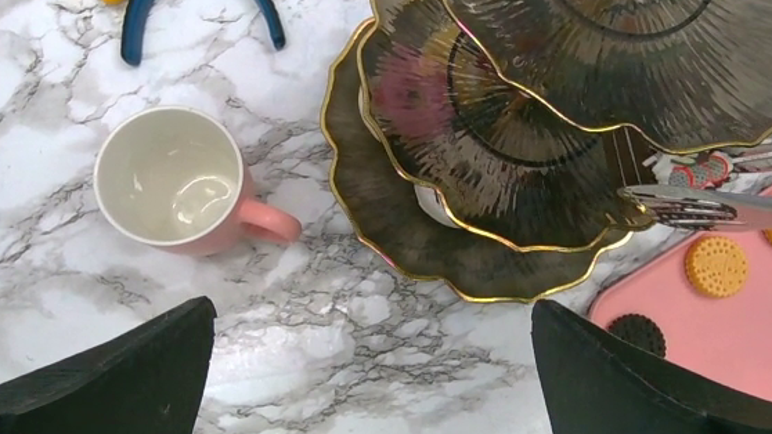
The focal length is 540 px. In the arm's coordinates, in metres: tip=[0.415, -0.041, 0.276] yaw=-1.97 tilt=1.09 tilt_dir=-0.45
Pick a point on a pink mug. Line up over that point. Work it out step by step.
Pink mug: at (172, 177)
Spot straight below the gripper: (354, 341)
Gap right in the picture: about -0.129 m
Gap up in the picture: about 0.111 m
Picture right, in the arm's axes = (cos(yaw), sin(yaw)) = (cos(-1.97), sin(-1.97)) = (-0.389, -0.921)
Picture up, in the arm's axes = (-sin(yaw), cos(yaw)) = (0.921, -0.389)
Move = gap right * picture right + gap up * picture up = -0.129 * (-0.389, -0.921) + 0.111 * (0.921, -0.389) = (0.152, 0.076) m
Goal = tip + move = (0.415, -0.041) + (0.152, 0.076) = (0.567, 0.035) m
Length of the move = sqrt(0.152^2 + 0.076^2) = 0.170 m
Already lined up (within 0.02 m)? 0.170 >= 0.02, so no
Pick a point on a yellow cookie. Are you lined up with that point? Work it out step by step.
Yellow cookie: at (715, 257)
Spot straight below the gripper: (354, 341)
Gap right in the picture: about 0.280 m
Gap up in the picture: about 0.063 m
Picture right, in the arm's axes = (cos(yaw), sin(yaw)) = (cos(-1.97), sin(-1.97)) = (-0.389, -0.921)
Picture up, in the arm's axes = (-sin(yaw), cos(yaw)) = (0.921, -0.389)
Move = gap right * picture right + gap up * picture up = 0.280 * (-0.389, -0.921) + 0.063 * (0.921, -0.389) = (-0.051, -0.282) m
Goal = tip + move = (0.415, -0.041) + (-0.051, -0.282) = (0.364, -0.323) m
Length of the move = sqrt((-0.051)^2 + (-0.282)^2) = 0.287 m
Lined up (within 0.02 m)? 0.287 >= 0.02, so no
